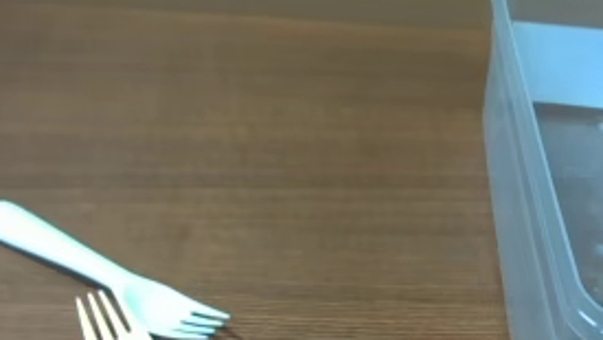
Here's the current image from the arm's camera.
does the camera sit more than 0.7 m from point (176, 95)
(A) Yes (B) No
(B)
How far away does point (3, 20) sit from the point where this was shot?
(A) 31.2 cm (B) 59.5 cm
(B)
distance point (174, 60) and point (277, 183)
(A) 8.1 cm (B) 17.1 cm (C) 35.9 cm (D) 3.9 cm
(B)
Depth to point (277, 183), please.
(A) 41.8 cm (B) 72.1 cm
(A)
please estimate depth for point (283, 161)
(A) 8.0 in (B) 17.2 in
(B)
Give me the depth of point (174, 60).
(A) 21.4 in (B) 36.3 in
(A)
